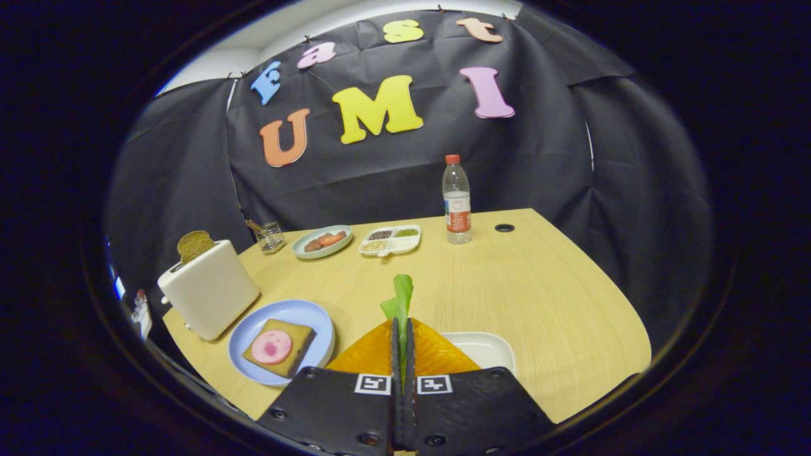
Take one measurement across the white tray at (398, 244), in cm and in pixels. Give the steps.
Physical span ≈ 17.7 cm
Opposite edges: (358, 246), (421, 235)
Apparent span = √((421 - 358)² + (246 - 235)²) = 64 px
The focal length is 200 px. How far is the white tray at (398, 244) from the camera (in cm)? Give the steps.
Distance from the camera = focal length · physical span / apparent span = 200 · 17.7 / 64 = 55.3 cm
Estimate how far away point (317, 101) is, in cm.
69.2
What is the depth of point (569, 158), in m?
0.625
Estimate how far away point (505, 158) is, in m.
0.714
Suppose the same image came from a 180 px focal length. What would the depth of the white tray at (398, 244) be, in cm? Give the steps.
Distance from the camera = focal length · physical span / apparent span = 180 · 17.7 / 64 = 49.8 cm
